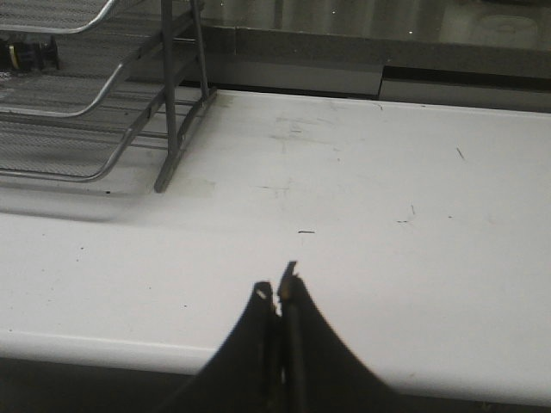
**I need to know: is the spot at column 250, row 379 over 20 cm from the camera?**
No

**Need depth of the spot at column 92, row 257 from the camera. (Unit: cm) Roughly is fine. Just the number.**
35

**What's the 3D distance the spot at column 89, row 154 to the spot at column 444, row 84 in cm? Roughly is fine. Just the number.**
50

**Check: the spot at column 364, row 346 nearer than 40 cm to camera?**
Yes

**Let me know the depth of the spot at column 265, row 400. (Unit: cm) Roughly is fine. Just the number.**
6

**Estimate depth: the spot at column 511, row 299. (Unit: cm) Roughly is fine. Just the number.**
33

